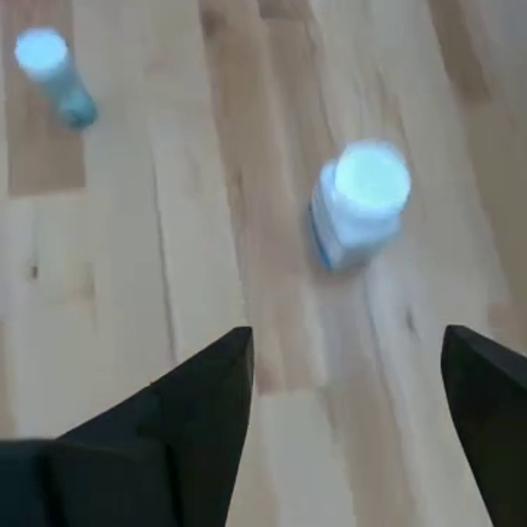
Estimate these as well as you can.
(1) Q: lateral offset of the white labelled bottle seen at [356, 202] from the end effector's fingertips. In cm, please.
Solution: 1.4 to the right
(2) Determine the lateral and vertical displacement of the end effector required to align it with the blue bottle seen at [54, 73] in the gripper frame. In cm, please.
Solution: 14.8 to the left, 6.4 up
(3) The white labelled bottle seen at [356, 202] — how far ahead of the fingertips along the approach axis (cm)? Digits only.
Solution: 13.0
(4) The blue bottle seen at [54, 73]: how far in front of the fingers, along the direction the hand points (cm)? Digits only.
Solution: 18.3
